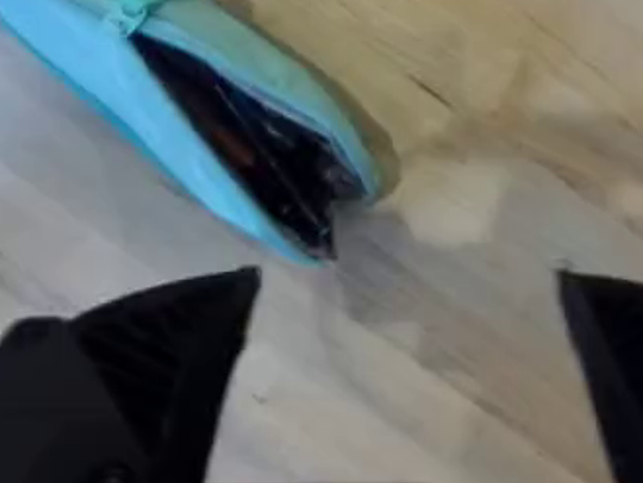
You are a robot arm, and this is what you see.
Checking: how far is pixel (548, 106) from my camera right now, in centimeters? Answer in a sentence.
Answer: From the lens, pixel (548, 106) is about 39.1cm away.
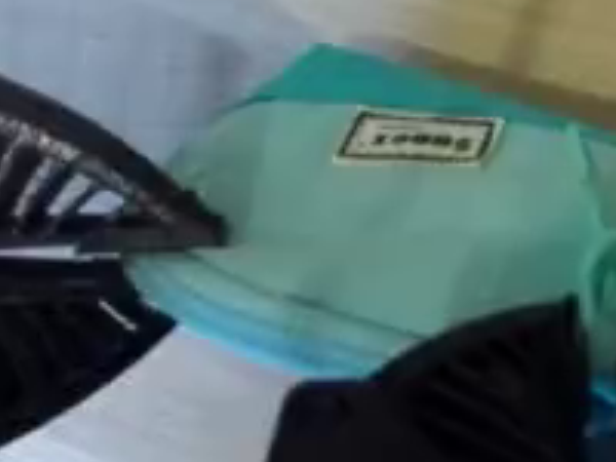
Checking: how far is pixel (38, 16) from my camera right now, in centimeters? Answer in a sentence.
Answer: From the lens, pixel (38, 16) is about 34.1cm away.
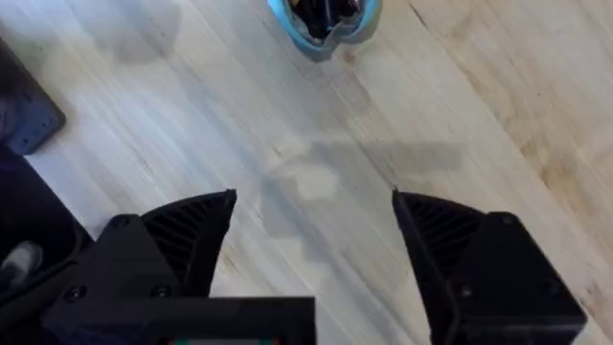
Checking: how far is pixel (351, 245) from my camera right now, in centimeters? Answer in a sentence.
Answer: From the lens, pixel (351, 245) is about 40.2cm away.
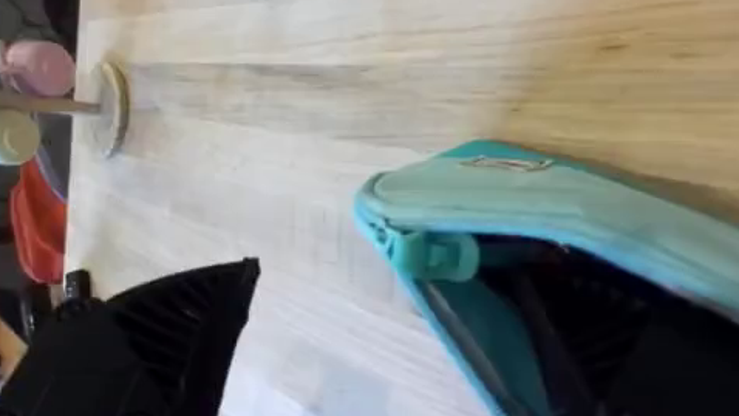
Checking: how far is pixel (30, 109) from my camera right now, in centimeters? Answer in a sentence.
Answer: From the lens, pixel (30, 109) is about 55.7cm away.
